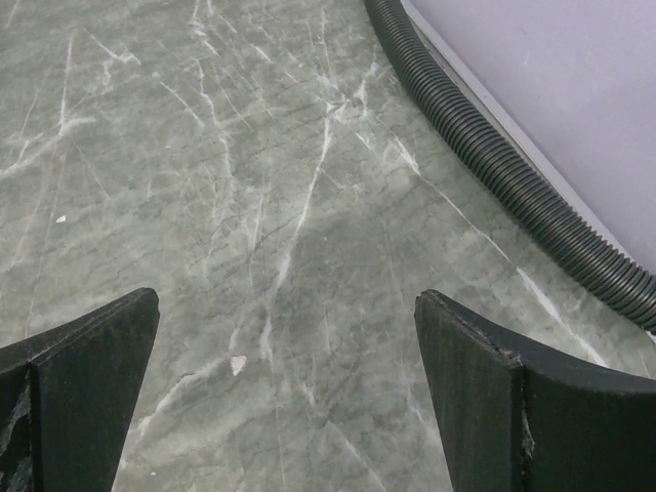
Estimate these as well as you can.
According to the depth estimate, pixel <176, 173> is twenty-seven centimetres from the camera.
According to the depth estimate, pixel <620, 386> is seven centimetres from the camera.
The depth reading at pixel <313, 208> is twenty-six centimetres.
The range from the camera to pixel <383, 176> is twenty-seven centimetres.
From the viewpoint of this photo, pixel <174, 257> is twenty-four centimetres away.
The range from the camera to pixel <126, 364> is twelve centimetres.
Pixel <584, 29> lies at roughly twenty-seven centimetres from the camera.
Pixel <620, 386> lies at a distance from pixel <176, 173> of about twenty-five centimetres.
